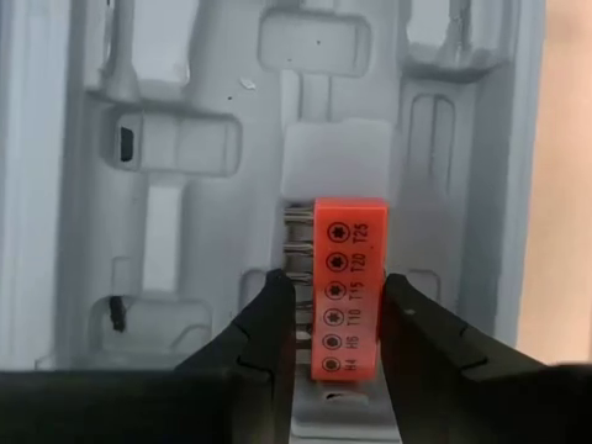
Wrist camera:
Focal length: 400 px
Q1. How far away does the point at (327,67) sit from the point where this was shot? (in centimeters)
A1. 11.1 cm

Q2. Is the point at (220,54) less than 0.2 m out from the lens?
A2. Yep

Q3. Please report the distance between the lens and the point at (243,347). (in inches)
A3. 2.5 in

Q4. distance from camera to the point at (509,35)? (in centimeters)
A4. 10.5 cm

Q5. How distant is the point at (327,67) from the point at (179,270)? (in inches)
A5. 2.7 in

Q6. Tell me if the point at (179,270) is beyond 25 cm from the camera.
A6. Nope

